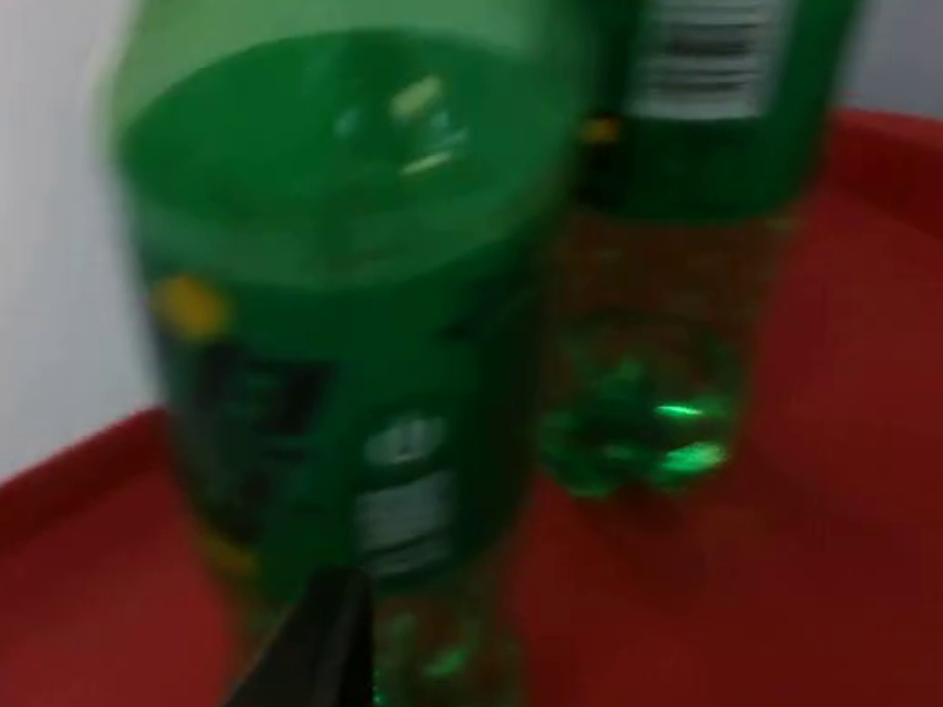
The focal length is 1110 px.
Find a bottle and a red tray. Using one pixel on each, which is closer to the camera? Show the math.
Bottle: at (346, 114), depth ~ 13.2 cm
Red tray: at (815, 599), depth ~ 27.7 cm
Comparison: 13.2 < 27.7
Closer to the camera: bottle
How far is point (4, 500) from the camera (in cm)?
29.5
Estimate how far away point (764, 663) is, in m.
0.264
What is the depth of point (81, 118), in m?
0.477
